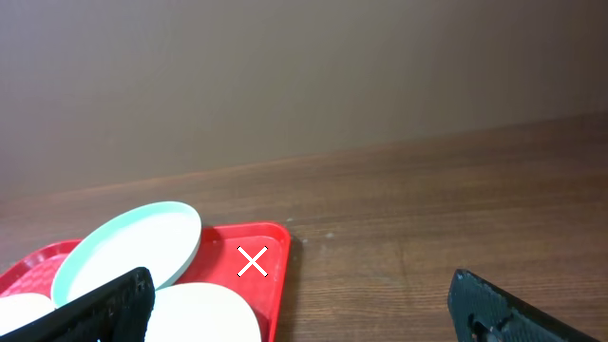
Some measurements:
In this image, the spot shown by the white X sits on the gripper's left.
